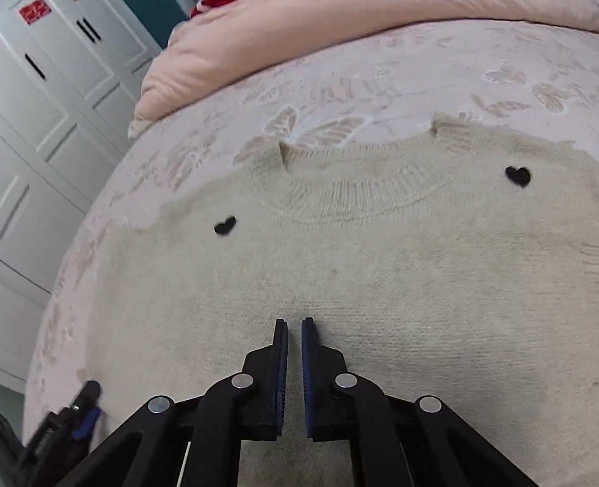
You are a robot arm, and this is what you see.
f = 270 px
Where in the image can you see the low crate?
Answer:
No low crate in this image.
What's the depth to the cream knit sweater seen at (383, 265)? In inches, please.
Answer:
5.5 inches.
